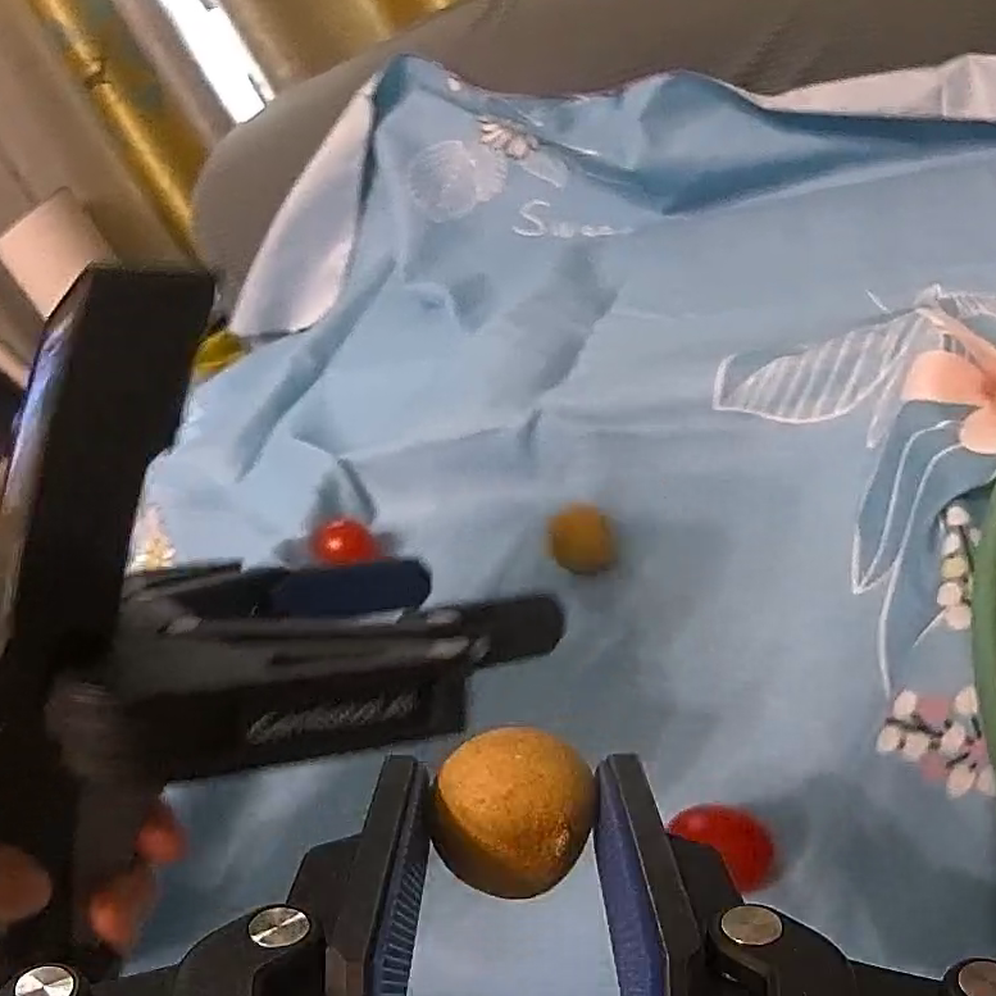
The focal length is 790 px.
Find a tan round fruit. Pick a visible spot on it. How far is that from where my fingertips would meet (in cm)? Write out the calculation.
Where the fingertips would meet: pixel (518, 791), depth ≈ 12.9 cm
Tan round fruit: pixel (513, 814), depth ≈ 10.7 cm
Forward = object depth − fingertip depth = 10.7 − 12.9 = -2.2 cm
Right of the fingertips ≈ -0.1 cm
Down from the fingertips ≈ -0.3 cm
Distance = √(forward² + right² + down²) = √((-2.2)² + (-0.1)² + (-0.3)²) = 2.2 cm
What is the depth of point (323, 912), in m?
0.084
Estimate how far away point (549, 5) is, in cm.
50.0
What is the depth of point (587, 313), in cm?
42.7
